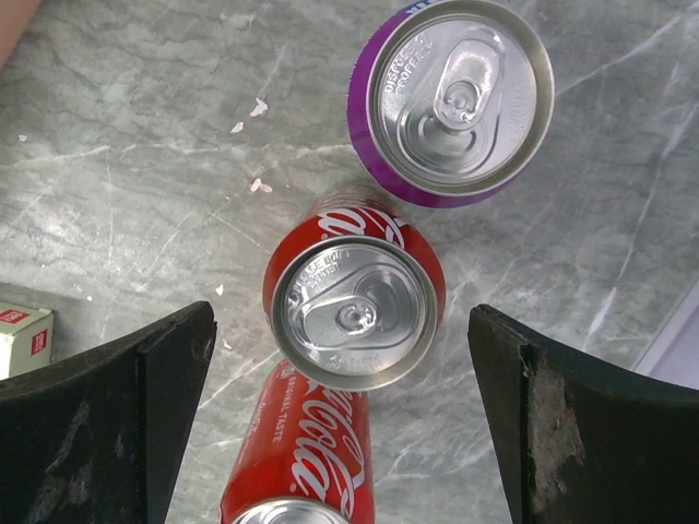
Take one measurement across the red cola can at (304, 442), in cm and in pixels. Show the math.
Real size ≈ 5.9 cm
Edges: (244, 442), (369, 442)
Apparent size = 369 − 244 = 125 px
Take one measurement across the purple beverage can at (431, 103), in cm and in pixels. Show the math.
Real size ≈ 6.0 cm
Edges: (347, 103), (553, 103)
Apparent size = 553 − 347 = 206 px
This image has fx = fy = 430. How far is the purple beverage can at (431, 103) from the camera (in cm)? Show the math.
Distance from the camera = focal length × real size / apparent size = 430 × 6.0 / 206 = 12.5 cm
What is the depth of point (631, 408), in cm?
6.6
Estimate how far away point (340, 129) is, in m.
0.233
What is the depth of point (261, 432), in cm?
19.2
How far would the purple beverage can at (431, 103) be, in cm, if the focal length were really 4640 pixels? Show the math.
Distance from the camera = focal length × real size / apparent size = 4640 × 6.0 / 206 = 135.1 cm
